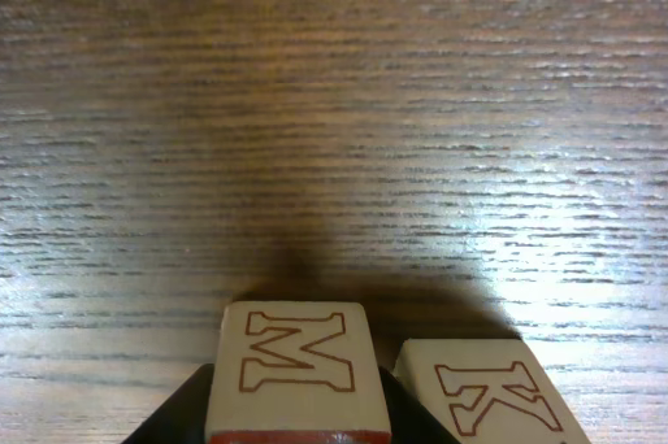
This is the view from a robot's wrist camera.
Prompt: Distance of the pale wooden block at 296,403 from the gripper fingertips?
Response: approx. 1 inch

